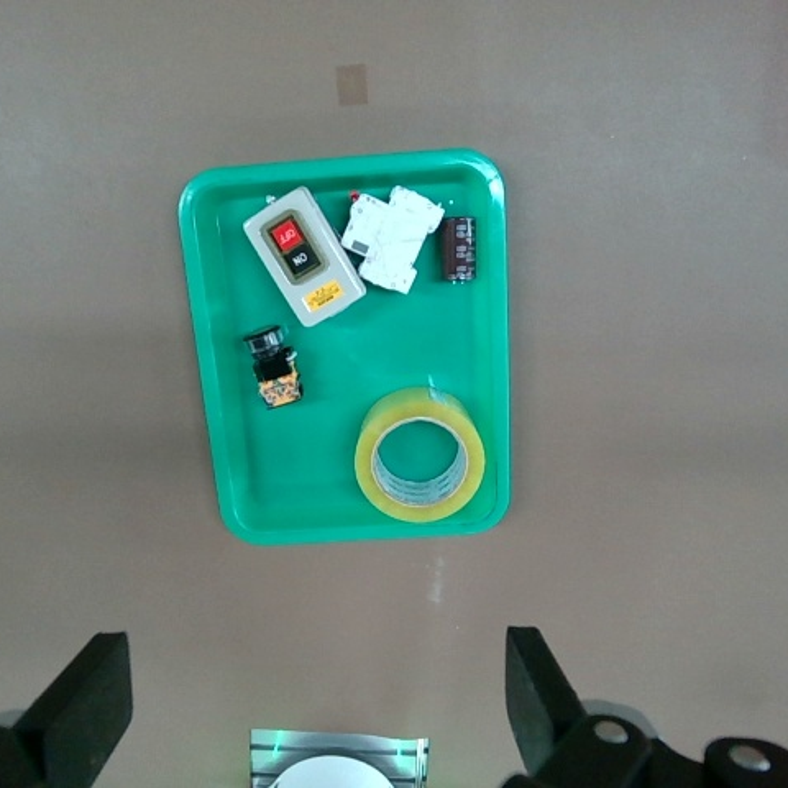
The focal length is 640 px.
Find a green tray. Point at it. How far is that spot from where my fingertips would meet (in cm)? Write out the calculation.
Where the fingertips would meet: pixel (321, 641), depth ≈ 16.4 cm
Green tray: pixel (325, 475), depth ≈ 60.0 cm
Forward = object depth − fingertip depth = 60.0 − 16.4 = 43.6 cm
Right of the fingertips ≈ -2.3 cm
Down from the fingertips ≈ 0.7 cm
Total distance = √(forward² + right² + down²) = √(43.6² + (-2.3)² + 0.7²) = 43.7 cm
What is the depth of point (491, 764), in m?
0.69
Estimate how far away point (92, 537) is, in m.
0.63
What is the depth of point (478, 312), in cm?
54.8
